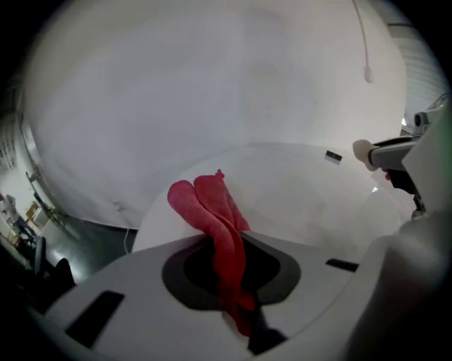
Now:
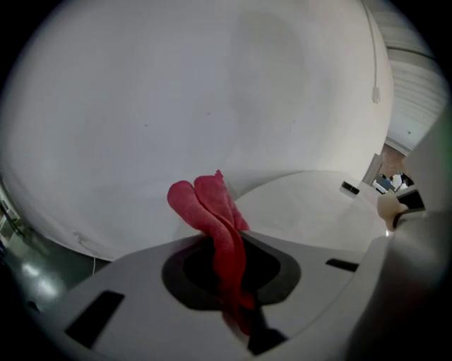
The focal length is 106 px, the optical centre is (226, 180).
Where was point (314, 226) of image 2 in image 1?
[274, 161]
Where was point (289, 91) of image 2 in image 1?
[262, 90]
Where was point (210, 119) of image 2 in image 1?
[217, 112]
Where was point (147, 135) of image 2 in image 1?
[187, 120]
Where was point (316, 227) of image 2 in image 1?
[275, 162]
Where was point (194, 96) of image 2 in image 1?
[209, 101]
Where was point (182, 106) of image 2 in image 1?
[203, 106]
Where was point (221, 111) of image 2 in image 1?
[222, 107]
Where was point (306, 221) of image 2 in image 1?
[270, 159]
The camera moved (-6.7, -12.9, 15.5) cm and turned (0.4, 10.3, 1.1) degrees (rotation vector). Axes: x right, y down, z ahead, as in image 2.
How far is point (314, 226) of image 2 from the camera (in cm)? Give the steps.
Same point in image 1: (274, 161)
Lens distortion: too large to triangulate
Depth ≈ 14.0 cm
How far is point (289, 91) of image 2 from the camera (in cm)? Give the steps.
Same point in image 1: (262, 90)
Lens distortion: too large to triangulate
Depth ≈ 16.8 cm
